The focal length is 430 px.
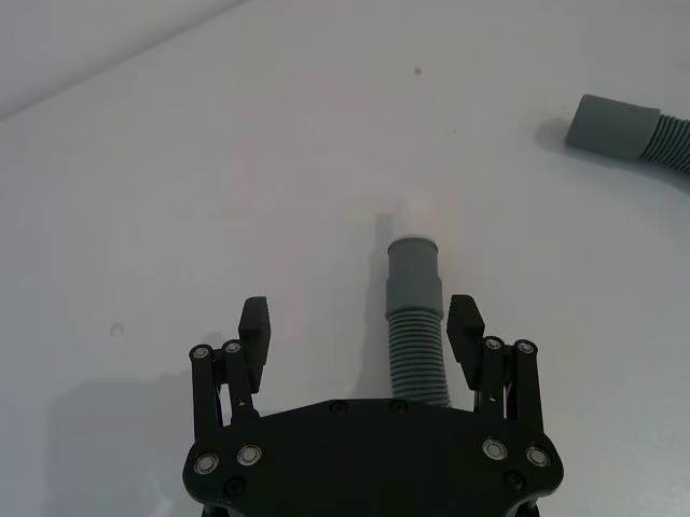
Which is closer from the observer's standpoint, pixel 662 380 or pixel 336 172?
pixel 662 380

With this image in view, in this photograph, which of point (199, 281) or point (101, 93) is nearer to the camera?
point (199, 281)

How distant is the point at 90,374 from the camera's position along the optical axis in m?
0.223

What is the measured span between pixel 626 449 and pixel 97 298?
28.7cm

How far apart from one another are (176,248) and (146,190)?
5.5 cm

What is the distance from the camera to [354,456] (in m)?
0.096

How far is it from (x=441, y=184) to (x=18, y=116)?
0.313m

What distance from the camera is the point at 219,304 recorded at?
0.781 feet

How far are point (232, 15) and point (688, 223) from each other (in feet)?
1.217

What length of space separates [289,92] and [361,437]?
0.909ft

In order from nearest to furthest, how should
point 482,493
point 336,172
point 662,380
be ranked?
point 482,493 < point 662,380 < point 336,172

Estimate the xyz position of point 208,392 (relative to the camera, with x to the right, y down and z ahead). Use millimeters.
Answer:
(-41, 41, 130)

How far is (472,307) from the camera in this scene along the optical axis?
16.3 cm

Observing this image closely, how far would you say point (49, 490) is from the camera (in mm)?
197

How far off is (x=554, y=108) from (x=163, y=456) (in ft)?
1.079

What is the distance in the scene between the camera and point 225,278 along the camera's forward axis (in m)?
0.246

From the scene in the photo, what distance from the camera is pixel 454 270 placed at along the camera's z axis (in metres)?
0.240

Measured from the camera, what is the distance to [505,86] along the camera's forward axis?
314mm

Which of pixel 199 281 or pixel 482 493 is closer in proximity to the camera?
pixel 482 493

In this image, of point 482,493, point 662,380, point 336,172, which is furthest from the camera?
point 336,172

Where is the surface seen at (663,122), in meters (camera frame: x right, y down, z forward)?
(0.178, -0.077, 0.234)

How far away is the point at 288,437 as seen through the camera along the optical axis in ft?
0.330

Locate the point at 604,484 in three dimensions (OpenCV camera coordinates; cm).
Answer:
(11.8, 10.1, 18.9)
